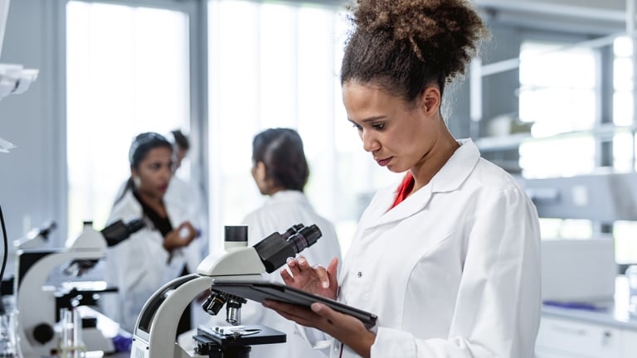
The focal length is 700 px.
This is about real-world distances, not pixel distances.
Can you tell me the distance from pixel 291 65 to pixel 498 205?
142 inches

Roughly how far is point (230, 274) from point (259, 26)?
355 centimetres

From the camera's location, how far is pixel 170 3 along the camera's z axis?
14.8 feet

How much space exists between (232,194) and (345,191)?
2.59 feet

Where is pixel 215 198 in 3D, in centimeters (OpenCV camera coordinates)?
(-67, 13, 458)

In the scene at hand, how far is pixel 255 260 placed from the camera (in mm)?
1278

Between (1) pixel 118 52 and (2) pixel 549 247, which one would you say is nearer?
(2) pixel 549 247

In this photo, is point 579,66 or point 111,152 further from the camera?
point 579,66

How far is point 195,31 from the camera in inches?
181

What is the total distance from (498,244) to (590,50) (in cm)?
488

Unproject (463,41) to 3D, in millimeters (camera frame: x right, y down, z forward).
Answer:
(274, -260, 1331)

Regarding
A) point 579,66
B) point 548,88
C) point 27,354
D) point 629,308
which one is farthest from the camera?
point 579,66

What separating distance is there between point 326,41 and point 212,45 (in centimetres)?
78

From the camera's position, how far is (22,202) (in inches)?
161

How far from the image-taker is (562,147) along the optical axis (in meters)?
5.42

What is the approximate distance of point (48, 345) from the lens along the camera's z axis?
2217 millimetres

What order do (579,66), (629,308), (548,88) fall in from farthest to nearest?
(579,66) → (548,88) → (629,308)

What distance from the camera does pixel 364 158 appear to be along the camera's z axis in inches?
191

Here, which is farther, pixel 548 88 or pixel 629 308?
pixel 548 88

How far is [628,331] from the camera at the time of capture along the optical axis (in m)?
2.76

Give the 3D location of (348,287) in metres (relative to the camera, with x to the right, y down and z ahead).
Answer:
(0.06, 0.22, 1.38)

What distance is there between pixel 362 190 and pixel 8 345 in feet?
11.3

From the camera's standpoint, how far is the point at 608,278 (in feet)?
11.2
